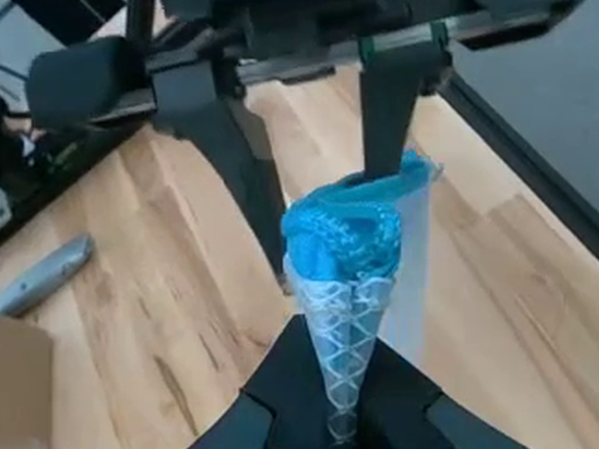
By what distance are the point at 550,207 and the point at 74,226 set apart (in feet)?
1.436

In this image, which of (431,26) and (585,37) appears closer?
(431,26)

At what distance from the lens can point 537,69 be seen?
1.226 metres

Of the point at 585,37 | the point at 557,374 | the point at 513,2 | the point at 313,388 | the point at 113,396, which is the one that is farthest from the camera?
the point at 585,37

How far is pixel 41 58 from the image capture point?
0.204m

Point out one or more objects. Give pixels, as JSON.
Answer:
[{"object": "white mesh pouch", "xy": [346, 246]}]

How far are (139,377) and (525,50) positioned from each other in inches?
42.60

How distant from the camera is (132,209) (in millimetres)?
568

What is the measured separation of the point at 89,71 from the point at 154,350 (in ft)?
1.086

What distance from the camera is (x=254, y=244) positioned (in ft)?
1.598

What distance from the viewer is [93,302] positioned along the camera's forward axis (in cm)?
54.1

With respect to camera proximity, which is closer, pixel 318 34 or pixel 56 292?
pixel 318 34

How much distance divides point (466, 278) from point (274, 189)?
0.218 metres

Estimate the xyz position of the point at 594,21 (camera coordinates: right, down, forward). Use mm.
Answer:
(582, -402, 1216)

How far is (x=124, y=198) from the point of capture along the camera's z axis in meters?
0.578

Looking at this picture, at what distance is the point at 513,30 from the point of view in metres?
0.220

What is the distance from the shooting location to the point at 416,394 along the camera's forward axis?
0.073 meters

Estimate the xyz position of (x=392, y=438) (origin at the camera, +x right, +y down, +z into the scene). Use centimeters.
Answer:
(1.0, 2.3, 6.5)
